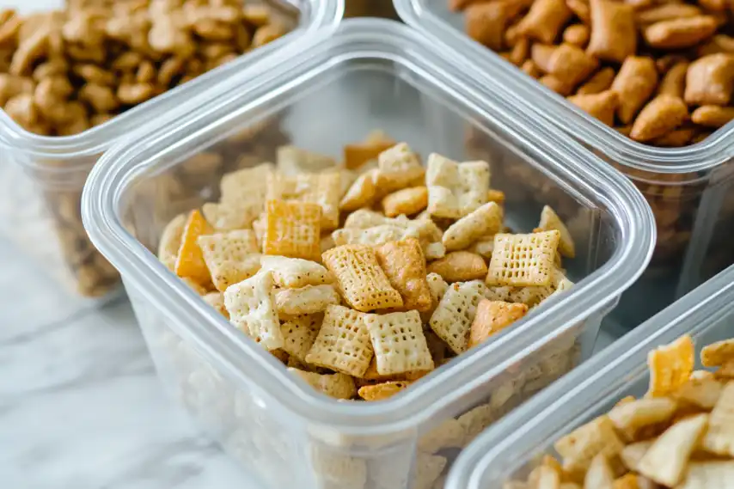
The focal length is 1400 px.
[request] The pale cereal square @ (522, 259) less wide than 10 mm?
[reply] no
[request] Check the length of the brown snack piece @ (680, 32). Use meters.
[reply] Looks like 0.025 m.
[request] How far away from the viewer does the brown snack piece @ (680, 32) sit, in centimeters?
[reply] Approximately 46.6 cm.
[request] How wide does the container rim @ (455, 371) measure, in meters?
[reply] Probably around 0.119 m.
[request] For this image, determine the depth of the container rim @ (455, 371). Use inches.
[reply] The container rim @ (455, 371) sits about 14.9 in away.
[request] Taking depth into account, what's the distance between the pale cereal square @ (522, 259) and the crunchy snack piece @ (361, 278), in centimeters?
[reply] About 5.0 cm, straight-line.
